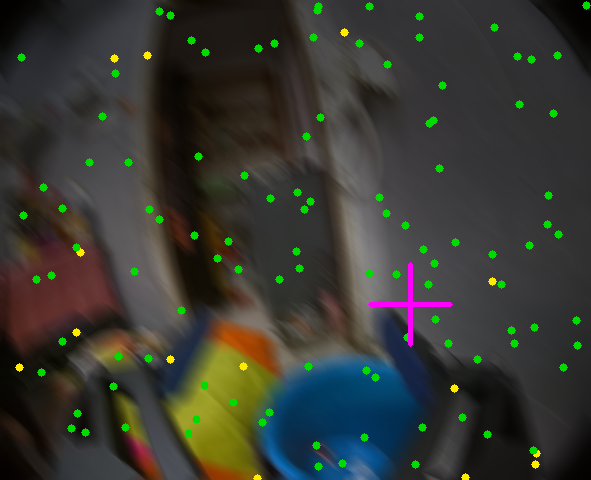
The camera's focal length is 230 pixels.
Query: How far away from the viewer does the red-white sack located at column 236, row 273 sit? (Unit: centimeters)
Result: 167.1cm
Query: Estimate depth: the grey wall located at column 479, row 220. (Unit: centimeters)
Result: 37.9cm
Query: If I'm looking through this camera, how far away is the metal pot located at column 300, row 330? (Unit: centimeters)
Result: 101.7cm
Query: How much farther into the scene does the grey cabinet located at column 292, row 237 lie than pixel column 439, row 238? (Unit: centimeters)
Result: 65.6cm
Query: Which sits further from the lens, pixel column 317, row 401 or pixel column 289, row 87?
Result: pixel column 289, row 87
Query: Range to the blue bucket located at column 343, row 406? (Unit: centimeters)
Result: 38.7cm
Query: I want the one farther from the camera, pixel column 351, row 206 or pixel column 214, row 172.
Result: pixel column 214, row 172
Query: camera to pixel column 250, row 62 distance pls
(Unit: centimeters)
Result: 166.1cm
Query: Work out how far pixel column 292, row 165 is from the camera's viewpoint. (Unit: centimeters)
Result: 192.0cm
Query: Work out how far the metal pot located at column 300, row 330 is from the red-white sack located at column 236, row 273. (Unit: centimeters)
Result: 82.7cm
